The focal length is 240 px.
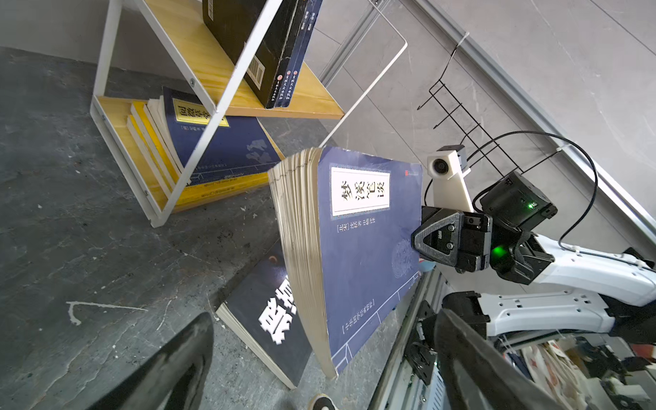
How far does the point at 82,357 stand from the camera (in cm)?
23.5

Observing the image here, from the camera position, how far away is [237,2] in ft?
0.77

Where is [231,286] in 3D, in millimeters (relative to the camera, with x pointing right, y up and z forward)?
(-143, -111, 362)

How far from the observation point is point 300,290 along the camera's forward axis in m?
0.18

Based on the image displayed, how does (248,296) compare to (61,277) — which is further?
(248,296)

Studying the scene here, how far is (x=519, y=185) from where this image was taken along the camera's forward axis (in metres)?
0.33

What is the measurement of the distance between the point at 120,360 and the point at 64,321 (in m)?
0.06

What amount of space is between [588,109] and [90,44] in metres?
1.06

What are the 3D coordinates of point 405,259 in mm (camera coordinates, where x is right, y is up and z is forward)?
(85, -55, 269)

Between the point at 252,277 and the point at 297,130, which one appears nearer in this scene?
the point at 252,277

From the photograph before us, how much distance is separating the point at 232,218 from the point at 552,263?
20.39 inches

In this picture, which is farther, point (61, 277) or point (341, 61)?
point (341, 61)

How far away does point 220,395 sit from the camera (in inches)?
11.38

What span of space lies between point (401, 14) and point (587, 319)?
84.6cm

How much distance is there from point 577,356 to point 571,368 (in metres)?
0.11

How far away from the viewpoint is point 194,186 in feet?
1.11

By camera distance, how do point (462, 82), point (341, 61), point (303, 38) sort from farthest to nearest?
point (341, 61)
point (462, 82)
point (303, 38)

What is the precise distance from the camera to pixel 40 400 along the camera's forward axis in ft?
0.69

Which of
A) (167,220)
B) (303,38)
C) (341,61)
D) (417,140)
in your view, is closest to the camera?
(303,38)

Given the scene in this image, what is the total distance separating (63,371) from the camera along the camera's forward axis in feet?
0.73

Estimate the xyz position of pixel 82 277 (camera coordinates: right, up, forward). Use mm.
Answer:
(-264, -73, 261)

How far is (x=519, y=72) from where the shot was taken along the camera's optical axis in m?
0.63

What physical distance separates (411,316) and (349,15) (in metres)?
0.84
